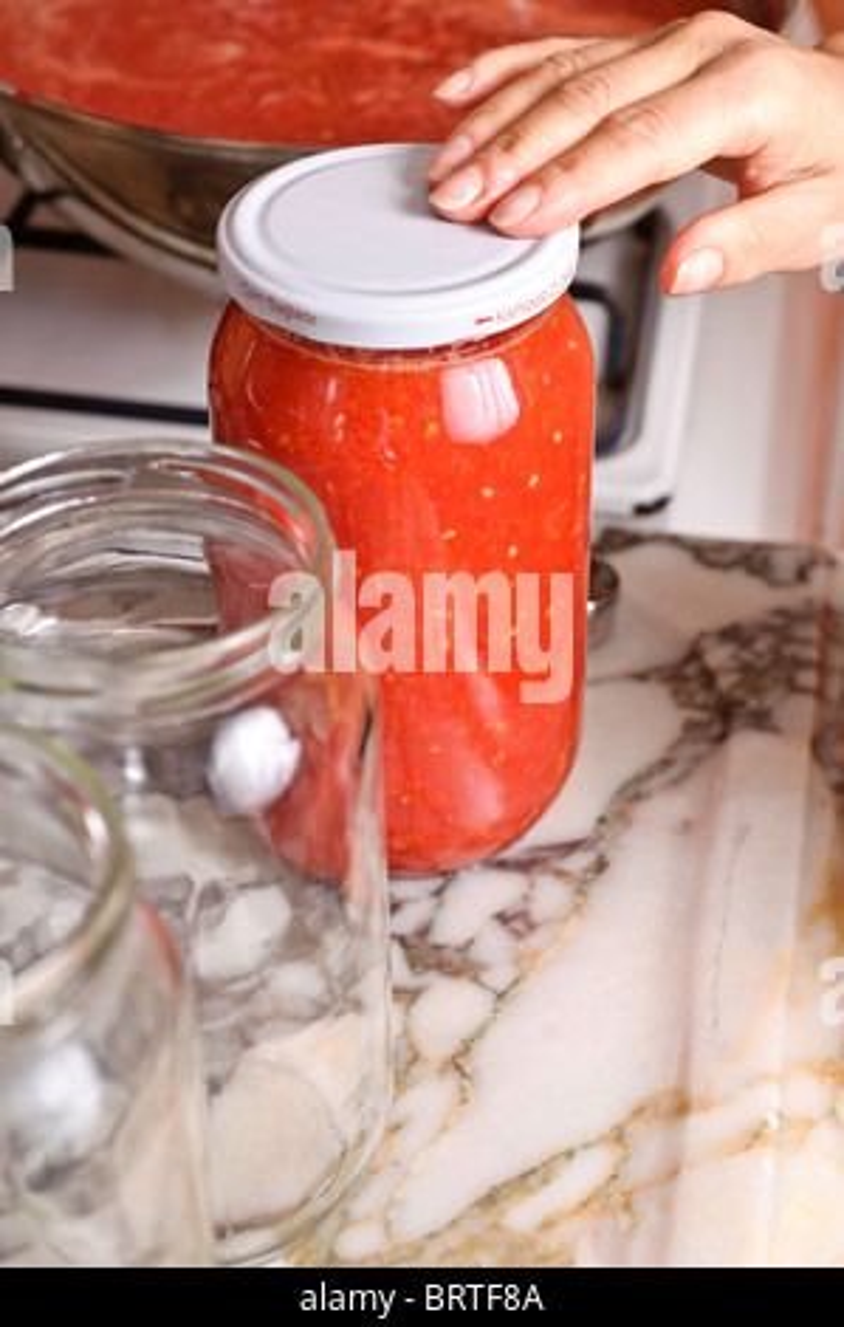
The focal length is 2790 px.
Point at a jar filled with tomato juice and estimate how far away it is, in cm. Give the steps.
Position in the image: (427, 472)
Endpoints: (342, 151), (517, 834)
Apparent size = √((517 - 342)² + (834 - 151)²) = 705 px
Real size ≈ 16.7 cm
Depth = focal length · real size / apparent size = 2790 · 16.7 / 705 = 66.1 cm
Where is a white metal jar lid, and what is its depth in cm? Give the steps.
Position in the image: (379, 255)
Endpoints: (218, 230), (565, 286)
Apparent size = √((565 - 218)² + (286 - 230)²) = 351 px
Real size ≈ 8.1 cm
Depth = focal length · real size / apparent size = 2790 · 8.1 / 351 = 64.4 cm
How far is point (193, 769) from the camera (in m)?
0.60
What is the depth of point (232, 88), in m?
0.97
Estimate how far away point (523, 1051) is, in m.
0.70
